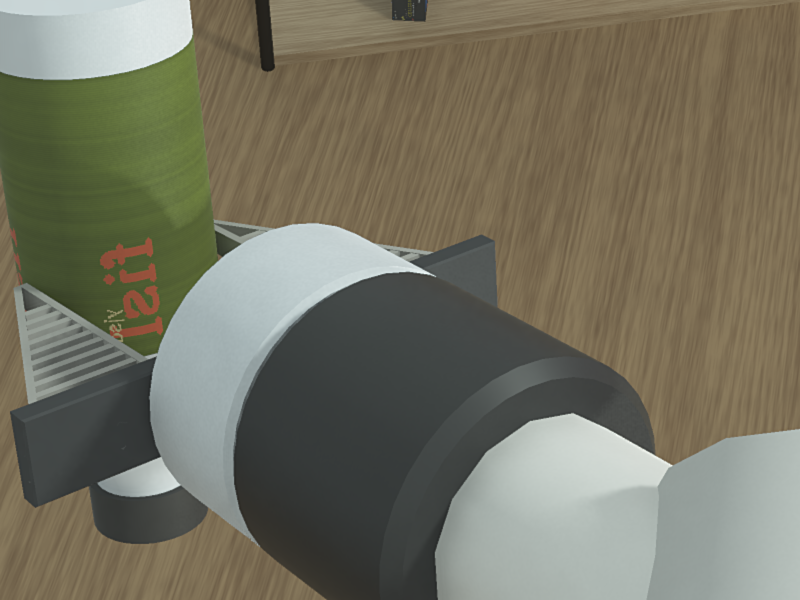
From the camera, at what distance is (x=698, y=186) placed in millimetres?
2072

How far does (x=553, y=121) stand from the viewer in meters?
2.13

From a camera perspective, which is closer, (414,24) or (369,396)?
(369,396)

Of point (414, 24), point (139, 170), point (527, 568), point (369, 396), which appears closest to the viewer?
point (527, 568)

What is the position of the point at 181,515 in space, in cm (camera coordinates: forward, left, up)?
(52.8, 5.6, -5.5)

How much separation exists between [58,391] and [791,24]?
1877 mm

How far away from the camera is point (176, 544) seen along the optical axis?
180.5 cm

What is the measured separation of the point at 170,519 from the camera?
526mm

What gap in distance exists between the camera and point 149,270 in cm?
48.5

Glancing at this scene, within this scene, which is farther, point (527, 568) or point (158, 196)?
point (158, 196)

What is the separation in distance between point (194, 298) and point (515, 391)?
85mm

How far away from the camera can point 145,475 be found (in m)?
0.52

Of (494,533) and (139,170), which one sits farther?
(139,170)

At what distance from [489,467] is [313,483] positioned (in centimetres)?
3.6

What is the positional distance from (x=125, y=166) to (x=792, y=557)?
0.21 metres

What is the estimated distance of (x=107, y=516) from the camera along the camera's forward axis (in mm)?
528

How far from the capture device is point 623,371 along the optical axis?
1.92 metres

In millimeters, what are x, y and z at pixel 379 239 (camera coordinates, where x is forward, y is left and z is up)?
(2033, 20, 60)

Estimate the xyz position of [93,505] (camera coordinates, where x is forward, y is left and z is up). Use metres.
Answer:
(0.532, 0.079, -0.053)

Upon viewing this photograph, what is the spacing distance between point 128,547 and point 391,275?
4.671 ft

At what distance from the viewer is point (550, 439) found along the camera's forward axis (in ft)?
1.23

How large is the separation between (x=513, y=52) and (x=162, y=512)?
1.72m

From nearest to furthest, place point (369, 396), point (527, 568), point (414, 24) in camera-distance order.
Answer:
point (527, 568)
point (369, 396)
point (414, 24)
